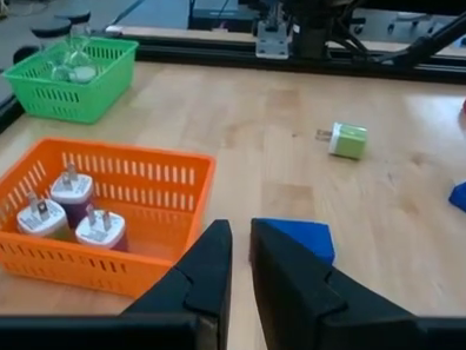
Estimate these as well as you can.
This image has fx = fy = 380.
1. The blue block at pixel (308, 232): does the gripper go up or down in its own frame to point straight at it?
down
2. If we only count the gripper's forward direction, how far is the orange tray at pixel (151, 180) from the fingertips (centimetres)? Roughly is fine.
20
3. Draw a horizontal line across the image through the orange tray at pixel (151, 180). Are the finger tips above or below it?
below
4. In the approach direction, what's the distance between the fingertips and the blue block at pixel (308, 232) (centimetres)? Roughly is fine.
16
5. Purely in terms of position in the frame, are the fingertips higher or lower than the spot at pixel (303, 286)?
higher
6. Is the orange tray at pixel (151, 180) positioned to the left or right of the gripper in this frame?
left
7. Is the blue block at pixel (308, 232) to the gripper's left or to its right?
right
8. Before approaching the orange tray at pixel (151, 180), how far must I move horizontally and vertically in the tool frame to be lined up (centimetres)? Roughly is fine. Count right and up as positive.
(-5, -6)
